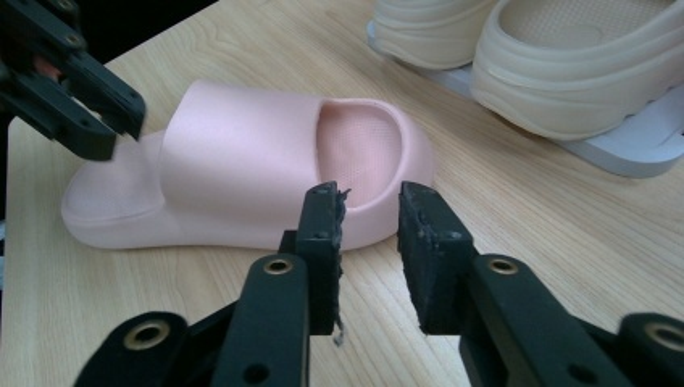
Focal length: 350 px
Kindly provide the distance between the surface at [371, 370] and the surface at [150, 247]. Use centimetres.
My estimate is 16.8 cm.
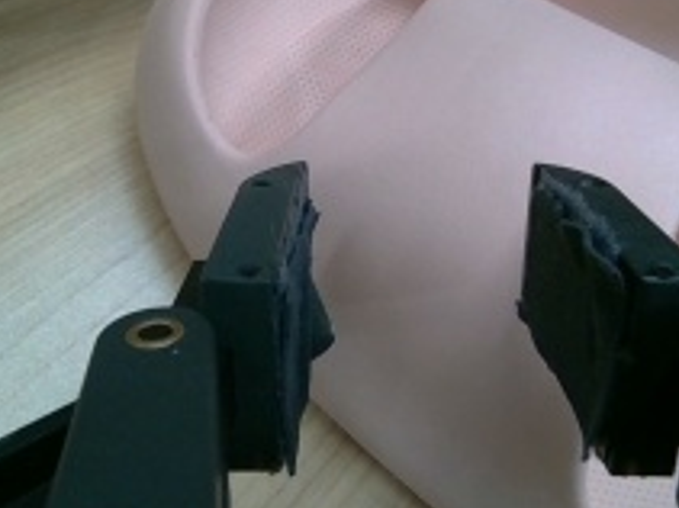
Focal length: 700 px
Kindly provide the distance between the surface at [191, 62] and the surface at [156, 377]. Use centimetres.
My estimate is 10.4 cm.
